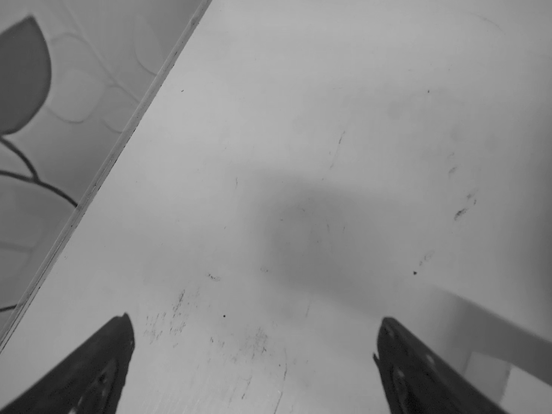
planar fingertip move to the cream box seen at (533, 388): Right: 12.0 cm; down: 3.3 cm
